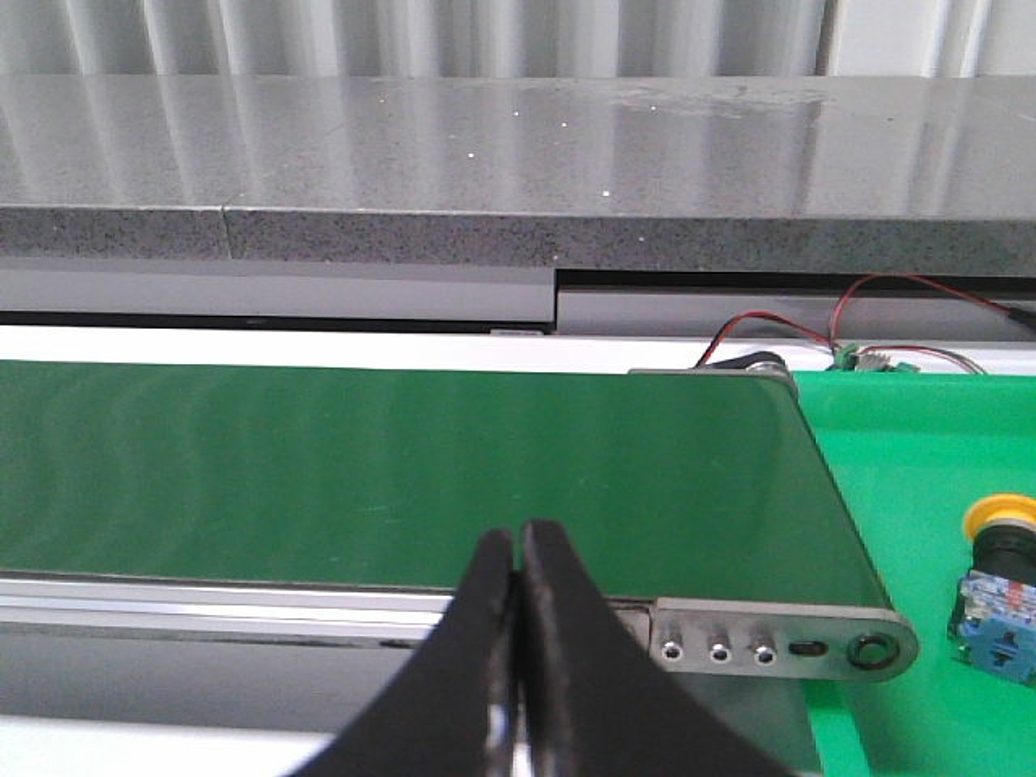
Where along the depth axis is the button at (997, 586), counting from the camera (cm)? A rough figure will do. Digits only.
31
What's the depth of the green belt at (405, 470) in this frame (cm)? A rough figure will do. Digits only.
32
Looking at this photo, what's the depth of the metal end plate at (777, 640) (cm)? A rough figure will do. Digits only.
25
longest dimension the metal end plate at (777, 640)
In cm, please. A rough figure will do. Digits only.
8
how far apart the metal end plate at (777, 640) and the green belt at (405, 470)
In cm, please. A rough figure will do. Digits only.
15
